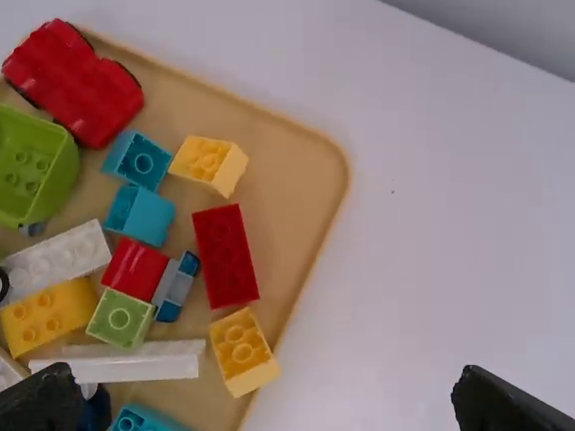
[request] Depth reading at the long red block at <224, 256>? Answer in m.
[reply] Depth: 0.255 m.
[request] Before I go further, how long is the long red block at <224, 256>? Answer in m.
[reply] around 0.065 m
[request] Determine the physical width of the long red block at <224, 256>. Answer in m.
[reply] Approximately 0.032 m.
